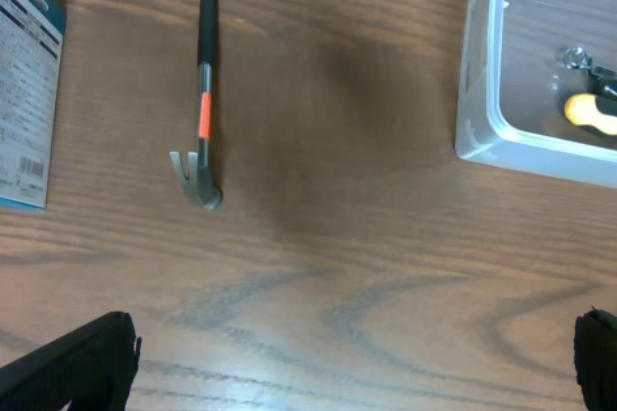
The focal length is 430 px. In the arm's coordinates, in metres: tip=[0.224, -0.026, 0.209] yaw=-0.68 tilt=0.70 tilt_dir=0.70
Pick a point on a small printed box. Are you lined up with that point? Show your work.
Small printed box: pixel (7, 21)
Where the gripper would land if it went straight down: (318, 295)
Gap right in the image ≈ -0.196 m
Gap up in the image ≈ 0.160 m
Image right, in the arm's axes = (cos(yaw), sin(yaw)) = (cos(-0.68), sin(-0.68)) = (0.778, -0.629)
Image up, in the arm's axes = (-sin(yaw), cos(yaw)) = (0.629, 0.778)
Move = gap right · image right + gap up · image up = -0.196 · (0.778, -0.629) + 0.160 · (0.629, 0.778) = (-0.052, 0.248) m
Goal = tip + move = (0.224, -0.026) + (-0.052, 0.248) = (0.172, 0.222) m
Distance to move = √((-0.052)² + 0.248²) = 0.253 m
Lined up (within 0.02 m)? 0.253 ≥ 0.02, so no
